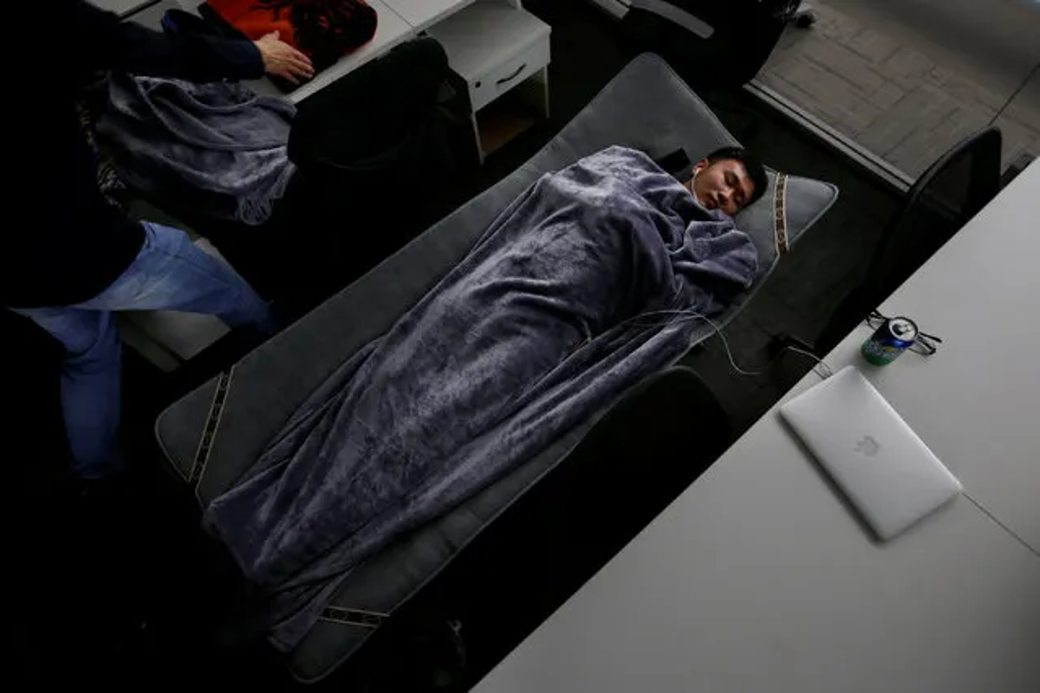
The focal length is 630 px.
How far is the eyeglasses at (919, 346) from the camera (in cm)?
130.9
